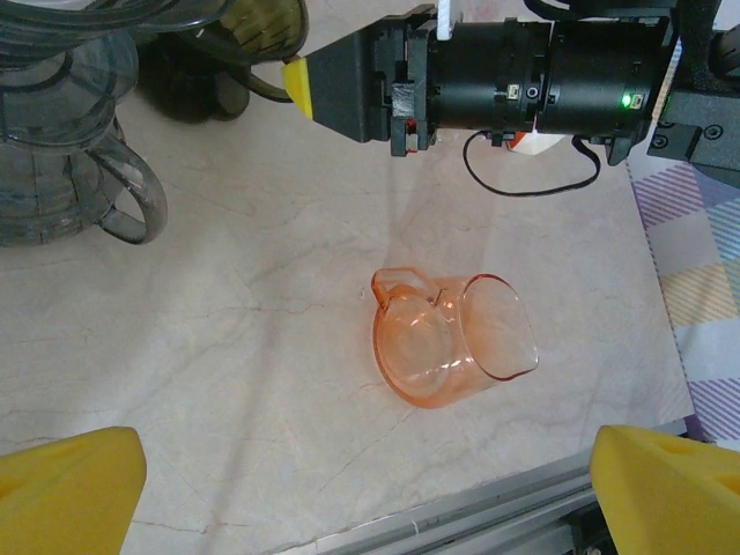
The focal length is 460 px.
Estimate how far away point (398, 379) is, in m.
0.35
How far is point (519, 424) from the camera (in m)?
0.43
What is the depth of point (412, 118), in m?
0.24
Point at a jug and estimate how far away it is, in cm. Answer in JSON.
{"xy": [453, 338], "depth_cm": 28.6}
